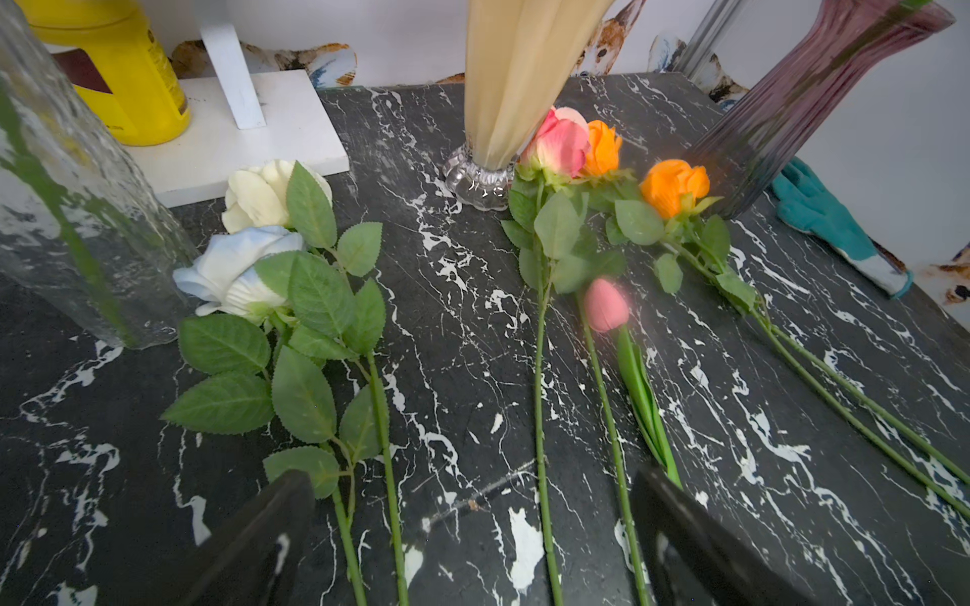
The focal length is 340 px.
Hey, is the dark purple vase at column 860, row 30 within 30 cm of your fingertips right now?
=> No.
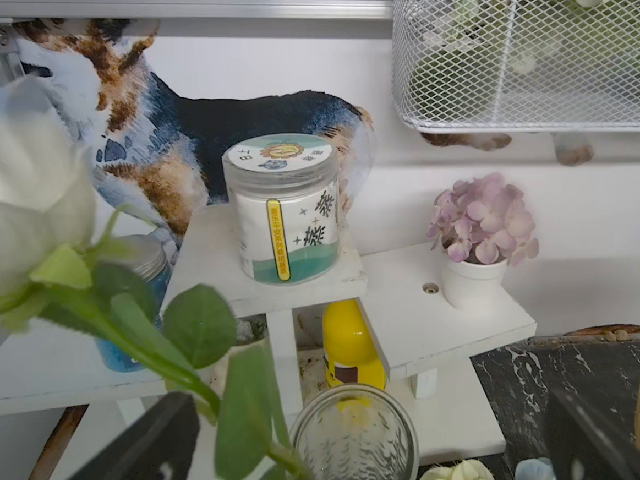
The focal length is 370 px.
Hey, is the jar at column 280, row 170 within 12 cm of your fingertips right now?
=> No.
